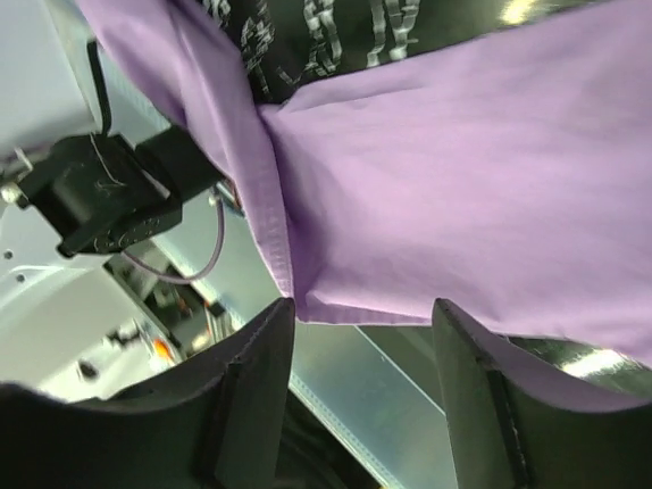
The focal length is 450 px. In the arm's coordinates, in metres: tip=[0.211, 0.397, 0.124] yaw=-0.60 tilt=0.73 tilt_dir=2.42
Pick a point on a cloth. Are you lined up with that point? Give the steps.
Cloth: pixel (528, 174)
Going straight down, the gripper lands at: (526, 158)
Gap right in the image ≈ 0.003 m
Gap up in the image ≈ -0.008 m
Image right, in the arm's axes = (cos(yaw), sin(yaw)) = (cos(-0.60), sin(-0.60)) = (0.825, -0.565)
Image up, in the arm's axes = (-sin(yaw), cos(yaw)) = (0.565, 0.825)
Move = gap right × image right + gap up × image up = 0.003 × (0.825, -0.565) + (-0.008) × (0.565, 0.825) = (-0.002, -0.008) m
Target = tip + move = (0.211, 0.397) + (-0.002, -0.008) = (0.209, 0.389) m
Length of the move = √((-0.002)² + (-0.008)²) = 0.008 m
Lined up (within 0.02 m)? 0.008 < 0.02, so yes
